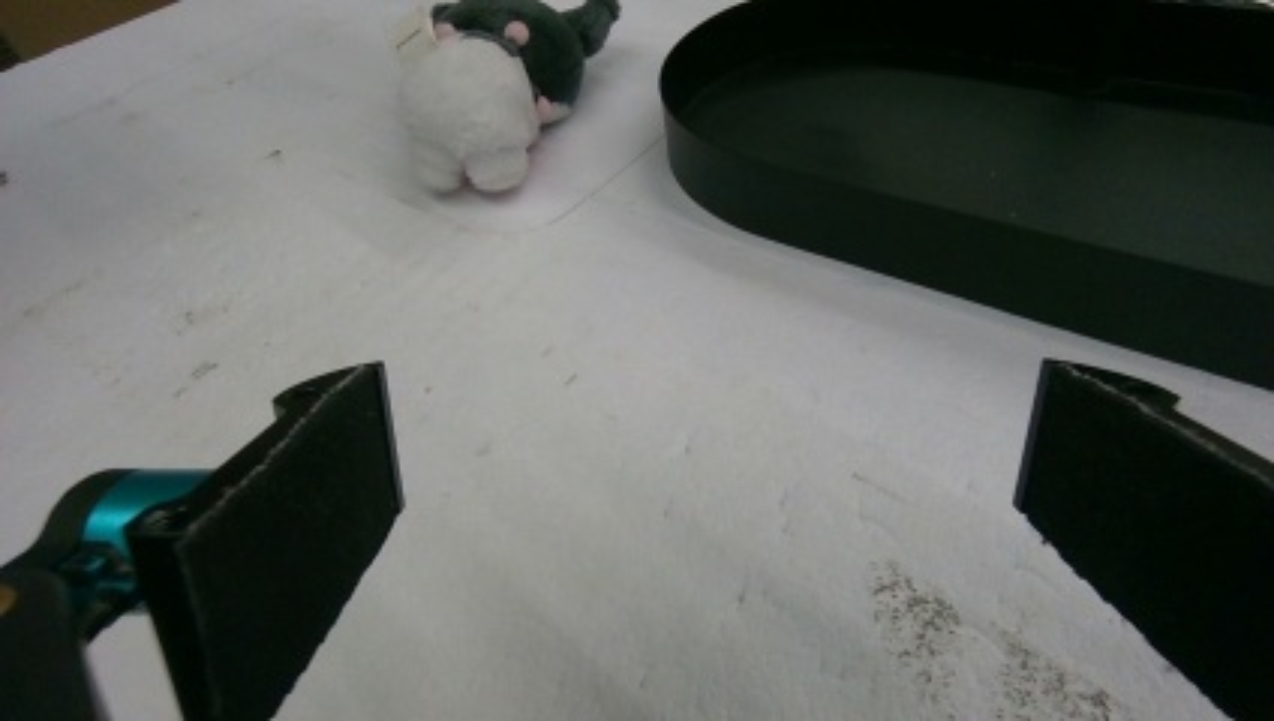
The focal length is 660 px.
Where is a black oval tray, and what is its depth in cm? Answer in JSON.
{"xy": [1011, 151], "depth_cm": 24.2}
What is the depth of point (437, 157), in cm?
24.9
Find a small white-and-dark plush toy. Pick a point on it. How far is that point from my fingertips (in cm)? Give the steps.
Where the fingertips would meet: pixel (687, 397), depth ≈ 11.2 cm
Small white-and-dark plush toy: pixel (467, 94), depth ≈ 23.1 cm
Forward = object depth - fingertip depth = 23.1 - 11.2 = 11.9 cm
Right of the fingertips ≈ -6.9 cm
Down from the fingertips ≈ -10.1 cm
Distance = sqrt(forward^2 + right^2 + down^2) = sqrt(11.9^2 + (-6.9)^2 + (-10.1)^2) = 17.1 cm
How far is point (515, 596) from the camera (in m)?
0.152
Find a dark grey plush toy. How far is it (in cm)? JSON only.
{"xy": [563, 37], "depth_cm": 27.4}
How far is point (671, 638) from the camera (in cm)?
14.1
